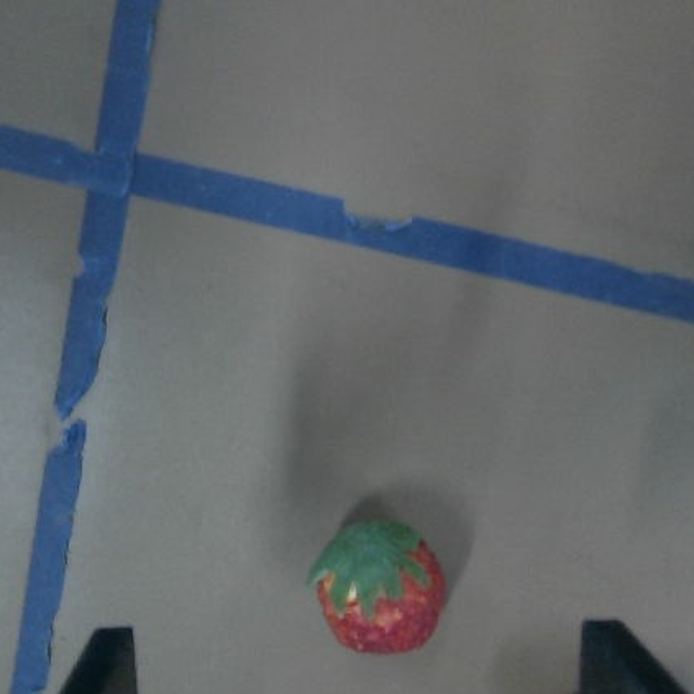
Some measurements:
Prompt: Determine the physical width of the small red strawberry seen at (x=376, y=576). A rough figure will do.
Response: 0.03 m.

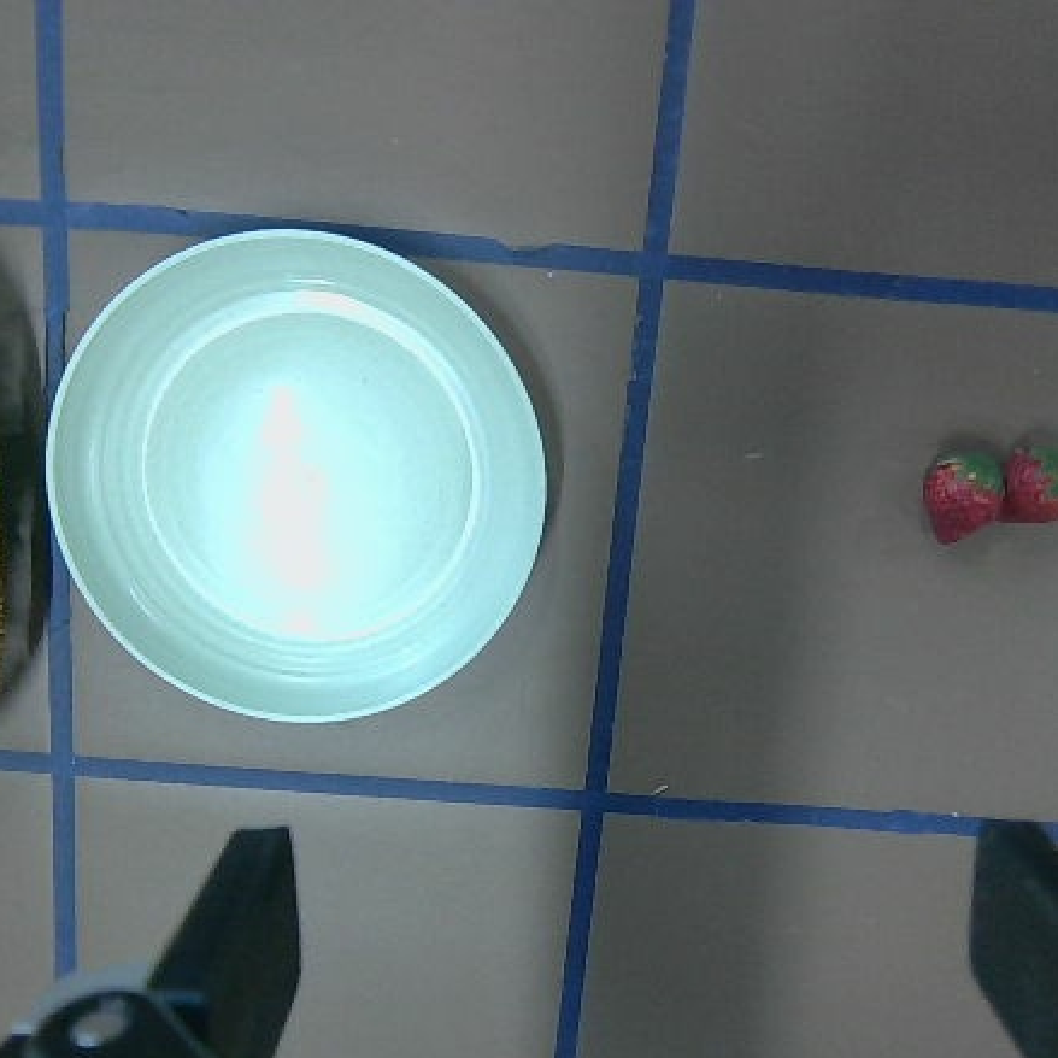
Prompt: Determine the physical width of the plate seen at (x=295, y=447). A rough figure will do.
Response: 0.20 m.

